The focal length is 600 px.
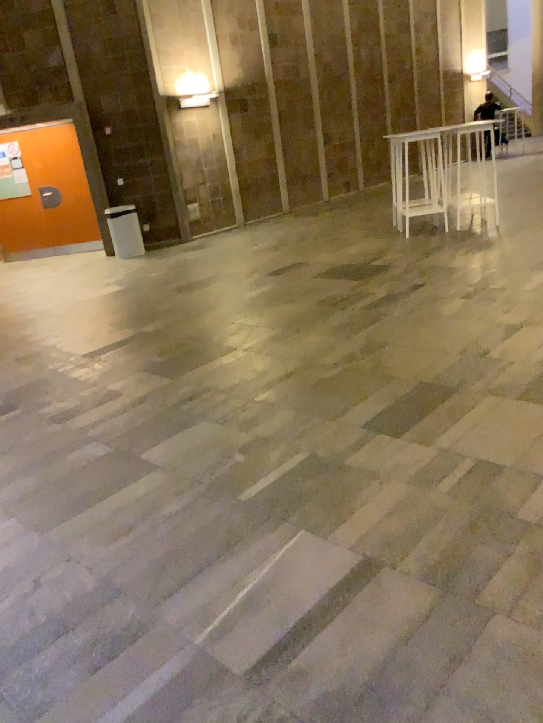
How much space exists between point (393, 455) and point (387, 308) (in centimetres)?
222

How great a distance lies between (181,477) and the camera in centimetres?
276

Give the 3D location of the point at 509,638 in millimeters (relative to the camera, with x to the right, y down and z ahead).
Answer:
(659, 787, 1658)

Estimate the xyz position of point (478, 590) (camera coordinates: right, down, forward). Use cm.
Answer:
(64, 73, 184)

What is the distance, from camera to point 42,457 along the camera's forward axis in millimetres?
3156

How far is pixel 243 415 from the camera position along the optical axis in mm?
3299

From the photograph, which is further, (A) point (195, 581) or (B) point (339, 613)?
(A) point (195, 581)

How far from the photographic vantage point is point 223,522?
2365 millimetres

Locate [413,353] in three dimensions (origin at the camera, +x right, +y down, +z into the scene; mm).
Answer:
(891, -3, 3748)

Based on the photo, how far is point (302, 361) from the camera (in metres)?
3.90

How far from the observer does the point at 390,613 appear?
5.91ft

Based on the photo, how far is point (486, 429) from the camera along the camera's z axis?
275 cm

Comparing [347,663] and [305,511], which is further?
[305,511]

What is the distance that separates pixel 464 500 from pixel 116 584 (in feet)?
4.29

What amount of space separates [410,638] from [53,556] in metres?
1.38

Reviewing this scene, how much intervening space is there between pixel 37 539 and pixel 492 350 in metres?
2.68

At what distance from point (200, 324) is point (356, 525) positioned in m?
3.04

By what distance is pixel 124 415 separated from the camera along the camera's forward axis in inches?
139

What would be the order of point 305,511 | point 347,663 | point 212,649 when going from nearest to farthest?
point 347,663
point 212,649
point 305,511

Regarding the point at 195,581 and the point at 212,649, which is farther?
the point at 195,581

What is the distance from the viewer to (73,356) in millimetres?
4754

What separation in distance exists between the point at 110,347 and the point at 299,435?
2356 millimetres

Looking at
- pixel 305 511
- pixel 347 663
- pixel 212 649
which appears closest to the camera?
pixel 347 663
